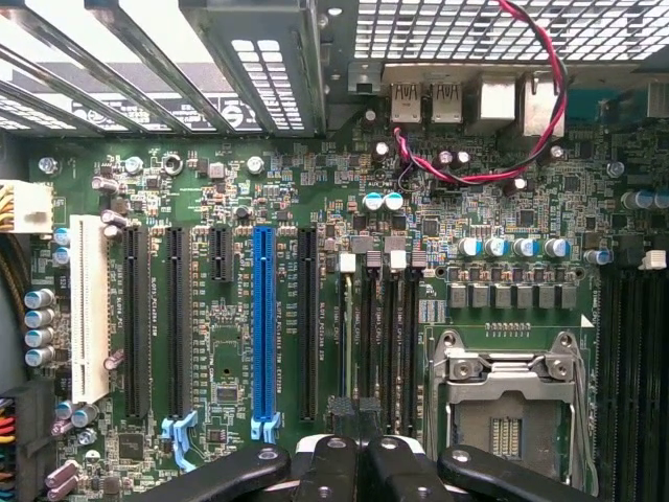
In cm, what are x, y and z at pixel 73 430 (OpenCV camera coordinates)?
(-12.8, 8.6, 20.0)

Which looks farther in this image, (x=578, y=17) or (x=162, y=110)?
(x=162, y=110)

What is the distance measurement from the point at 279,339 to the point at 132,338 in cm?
6.9

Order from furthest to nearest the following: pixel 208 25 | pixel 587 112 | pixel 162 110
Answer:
pixel 587 112, pixel 162 110, pixel 208 25

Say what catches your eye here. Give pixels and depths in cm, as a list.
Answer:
- motherboard (345, 209): 19.6 cm

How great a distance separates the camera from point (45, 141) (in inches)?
7.72

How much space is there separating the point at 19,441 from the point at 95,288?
0.237 ft

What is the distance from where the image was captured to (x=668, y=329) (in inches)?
7.65

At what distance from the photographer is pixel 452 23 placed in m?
0.130

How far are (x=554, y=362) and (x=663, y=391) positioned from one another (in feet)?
0.184

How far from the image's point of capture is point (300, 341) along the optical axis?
0.194 meters

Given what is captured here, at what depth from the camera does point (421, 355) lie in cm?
19.7

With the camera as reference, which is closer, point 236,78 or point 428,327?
point 236,78

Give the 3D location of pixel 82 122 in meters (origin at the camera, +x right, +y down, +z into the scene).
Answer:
(-0.109, -0.057, 0.176)

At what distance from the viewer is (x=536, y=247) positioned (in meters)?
0.188

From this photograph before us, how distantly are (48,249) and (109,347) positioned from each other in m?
0.056

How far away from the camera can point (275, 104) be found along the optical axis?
14.8cm

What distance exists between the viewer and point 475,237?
0.188m
